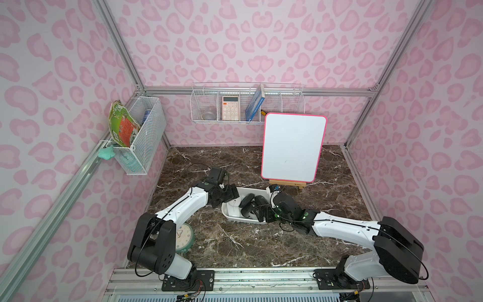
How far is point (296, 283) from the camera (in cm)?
74.3
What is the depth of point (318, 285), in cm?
73.5
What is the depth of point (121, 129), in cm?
74.7
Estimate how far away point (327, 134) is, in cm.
121.3
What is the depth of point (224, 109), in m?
0.972
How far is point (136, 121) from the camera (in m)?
0.838
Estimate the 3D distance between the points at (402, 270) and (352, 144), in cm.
94.8
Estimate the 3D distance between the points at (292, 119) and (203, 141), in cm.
64.4
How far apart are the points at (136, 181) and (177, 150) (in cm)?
32.4
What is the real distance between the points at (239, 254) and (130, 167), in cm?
59.0
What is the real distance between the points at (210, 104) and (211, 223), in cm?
62.3
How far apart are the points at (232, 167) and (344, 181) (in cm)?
64.5
